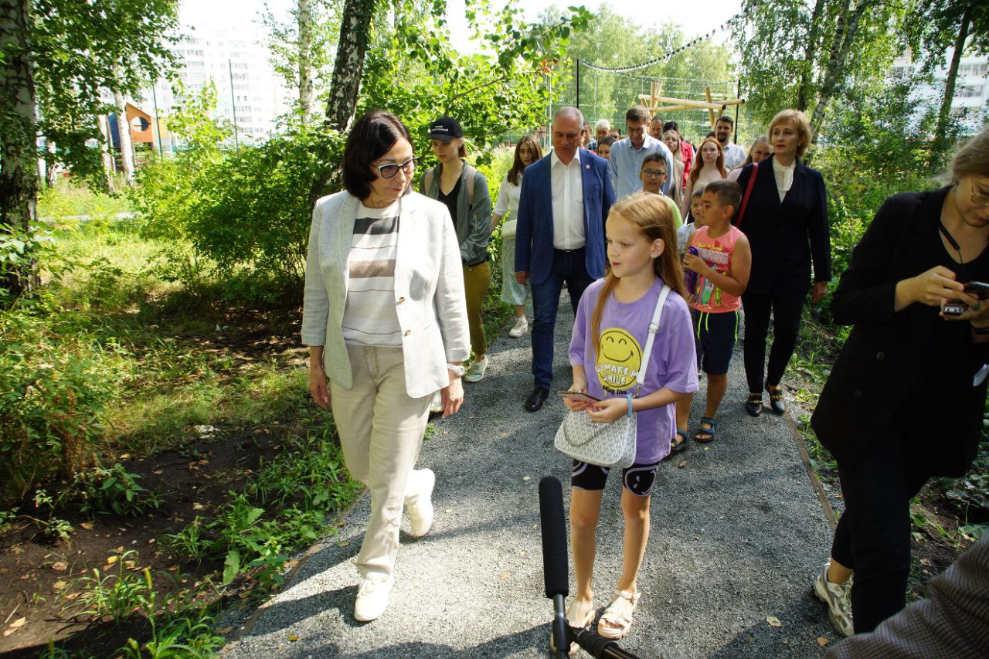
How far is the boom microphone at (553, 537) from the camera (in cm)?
115.0
